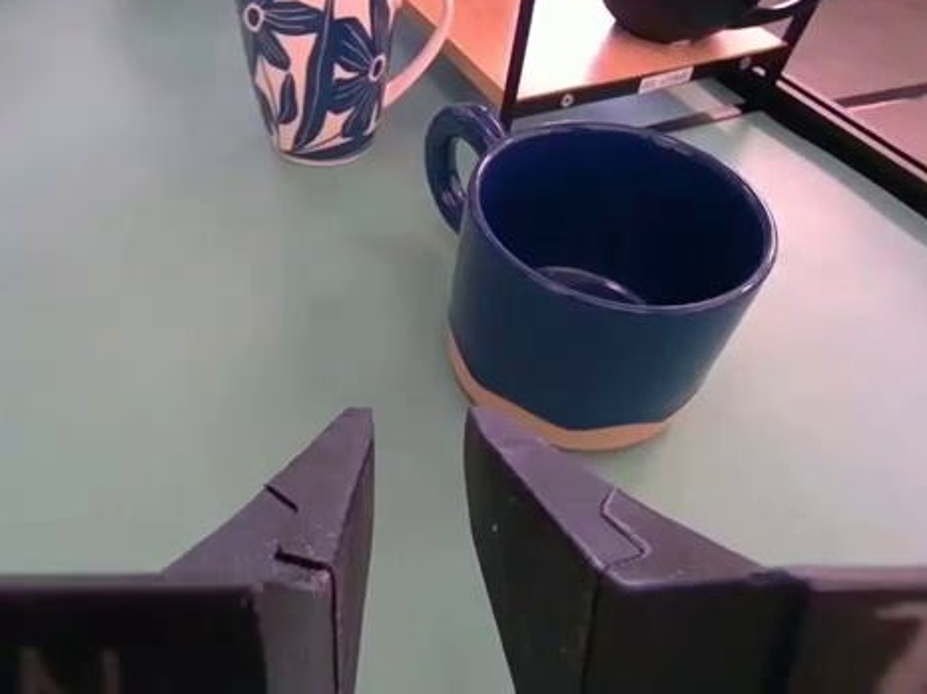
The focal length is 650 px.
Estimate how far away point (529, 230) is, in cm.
28.5
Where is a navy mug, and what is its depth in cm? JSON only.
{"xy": [617, 228], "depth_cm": 28.3}
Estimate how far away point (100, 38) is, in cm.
48.6
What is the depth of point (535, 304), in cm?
20.7
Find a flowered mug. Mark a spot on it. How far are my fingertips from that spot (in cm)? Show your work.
Where the fingertips would meet: pixel (436, 448), depth ~ 10.9 cm
Flowered mug: pixel (315, 18), depth ~ 30.4 cm
Ahead = object depth - fingertip depth = 30.4 - 10.9 = 19.5 cm
Right of the fingertips ~ -3.7 cm
Down from the fingertips ~ -16.9 cm
Distance = sqrt(ahead**2 + right**2 + down**2) = sqrt(19.5**2 + (-3.7)**2 + (-16.9)**2) = 26.1 cm
